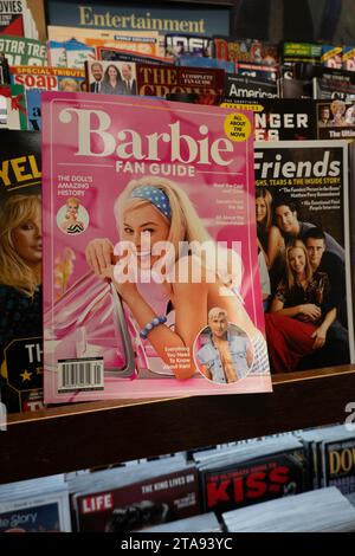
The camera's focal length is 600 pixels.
Please work out how wide the pink magazine cover at (149, 251) is.
Edge to edge, the pink magazine cover at (149, 251) spans 7.7 inches.
Give me the depth of the barcode on magazine.
The barcode on magazine is at a depth of 21.0 inches.
What's the z-distance of the pink magazine cover at (149, 251) from the camera?
Relative to the camera, the pink magazine cover at (149, 251) sits at a depth of 21.9 inches.
Which is bigger in real life, the barcode on magazine or the pink magazine cover at (149, 251)?
When the barcode on magazine is compared to the pink magazine cover at (149, 251), the one with the greater longest dimension is the pink magazine cover.
